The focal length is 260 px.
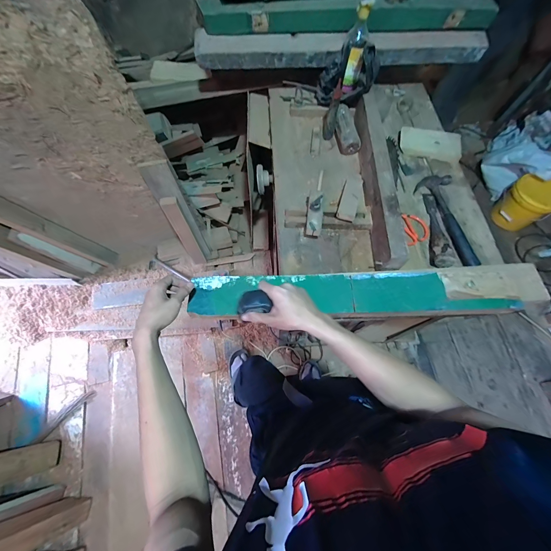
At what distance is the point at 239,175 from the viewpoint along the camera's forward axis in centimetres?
152.8

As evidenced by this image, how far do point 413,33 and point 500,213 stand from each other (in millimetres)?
1308

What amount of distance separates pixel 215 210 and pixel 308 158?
637 mm

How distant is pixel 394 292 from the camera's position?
0.57 m

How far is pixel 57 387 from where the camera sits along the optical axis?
130.4 cm

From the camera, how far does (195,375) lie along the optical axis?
134.9cm

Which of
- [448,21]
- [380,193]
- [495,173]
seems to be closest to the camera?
[380,193]

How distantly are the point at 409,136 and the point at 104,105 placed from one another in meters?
0.94

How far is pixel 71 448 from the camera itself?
1.23m

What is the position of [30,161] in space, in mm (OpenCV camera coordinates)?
(-792, -369, 839)

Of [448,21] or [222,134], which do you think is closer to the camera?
[448,21]

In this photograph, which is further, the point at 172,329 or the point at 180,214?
the point at 172,329

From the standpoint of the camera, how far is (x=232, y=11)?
2.638 feet

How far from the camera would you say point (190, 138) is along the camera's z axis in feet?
3.20

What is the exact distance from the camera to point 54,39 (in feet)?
1.85

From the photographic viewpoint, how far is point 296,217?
2.456 feet

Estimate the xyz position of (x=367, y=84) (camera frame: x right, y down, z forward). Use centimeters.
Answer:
(29.4, -61.1, 83.1)

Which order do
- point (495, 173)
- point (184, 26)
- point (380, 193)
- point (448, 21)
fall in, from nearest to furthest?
point (380, 193) < point (448, 21) < point (184, 26) < point (495, 173)

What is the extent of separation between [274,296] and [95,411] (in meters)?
1.39

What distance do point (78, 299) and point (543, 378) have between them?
2443mm

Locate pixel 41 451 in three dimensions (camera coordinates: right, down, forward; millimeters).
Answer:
(-1020, 764, 1127)

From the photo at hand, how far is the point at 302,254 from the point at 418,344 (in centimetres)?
99.7
